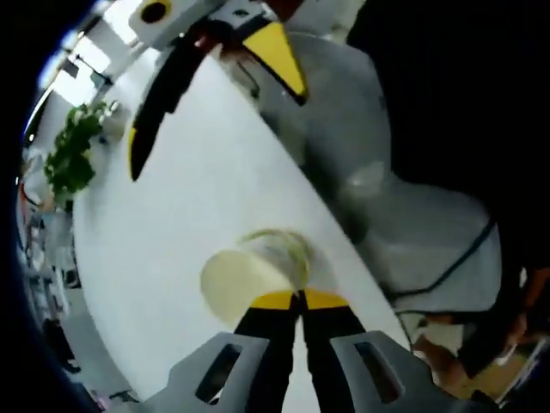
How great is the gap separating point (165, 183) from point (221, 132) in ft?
0.53

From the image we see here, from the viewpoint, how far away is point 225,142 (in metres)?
0.30

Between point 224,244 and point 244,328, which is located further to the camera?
point 224,244

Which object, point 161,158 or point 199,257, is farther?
point 161,158

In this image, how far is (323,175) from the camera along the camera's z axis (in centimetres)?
27.3

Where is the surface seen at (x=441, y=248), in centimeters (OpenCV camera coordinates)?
(15.2, 3.8, 14.3)

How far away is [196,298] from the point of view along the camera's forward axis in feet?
0.88

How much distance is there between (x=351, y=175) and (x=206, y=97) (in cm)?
37.5

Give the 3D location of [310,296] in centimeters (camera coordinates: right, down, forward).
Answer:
(1.0, 5.1, 10.2)

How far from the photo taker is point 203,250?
27.7cm

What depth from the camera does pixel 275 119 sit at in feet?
0.96

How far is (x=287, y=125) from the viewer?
0.920ft

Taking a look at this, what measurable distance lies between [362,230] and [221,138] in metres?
0.29

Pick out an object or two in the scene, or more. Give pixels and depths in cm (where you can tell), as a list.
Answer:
- blurred cup (254, 271): 10.7 cm
- table (172, 215): 29.7 cm
- grey chair (412, 232): 17.6 cm
- potted plant (73, 155)

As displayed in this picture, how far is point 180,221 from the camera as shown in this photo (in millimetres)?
292

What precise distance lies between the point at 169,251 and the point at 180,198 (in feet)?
0.35

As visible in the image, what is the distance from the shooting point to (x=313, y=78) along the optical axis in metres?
0.20

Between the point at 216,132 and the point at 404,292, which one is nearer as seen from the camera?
the point at 404,292
